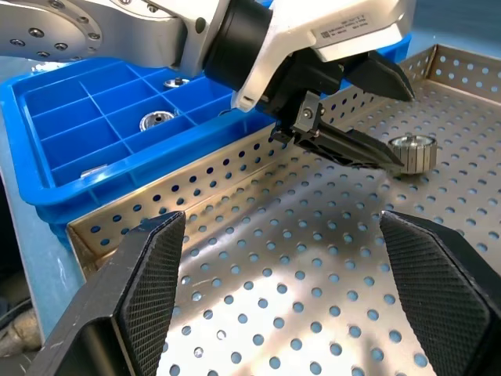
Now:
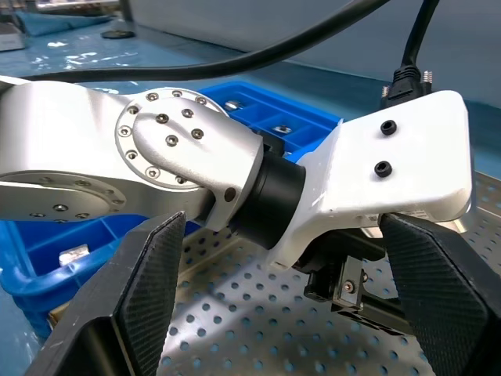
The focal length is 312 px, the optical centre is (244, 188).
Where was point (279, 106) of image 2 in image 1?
hidden
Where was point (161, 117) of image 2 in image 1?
out of view
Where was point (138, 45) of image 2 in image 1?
out of view
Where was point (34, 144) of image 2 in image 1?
out of view
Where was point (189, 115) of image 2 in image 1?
out of view
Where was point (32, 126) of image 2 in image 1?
out of view
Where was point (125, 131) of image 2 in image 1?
out of view
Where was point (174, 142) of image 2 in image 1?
out of view
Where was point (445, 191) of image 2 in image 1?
out of view
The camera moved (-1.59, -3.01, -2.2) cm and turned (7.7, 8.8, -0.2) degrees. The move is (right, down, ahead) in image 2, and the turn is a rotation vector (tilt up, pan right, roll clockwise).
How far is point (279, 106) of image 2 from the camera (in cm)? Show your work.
Match in image 1: hidden, so can't triangulate
Depth by eye ≈ 45.0 cm
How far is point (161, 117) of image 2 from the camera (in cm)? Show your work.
Match in image 1: out of view, so can't triangulate
Depth by eye ≈ 13.4 cm
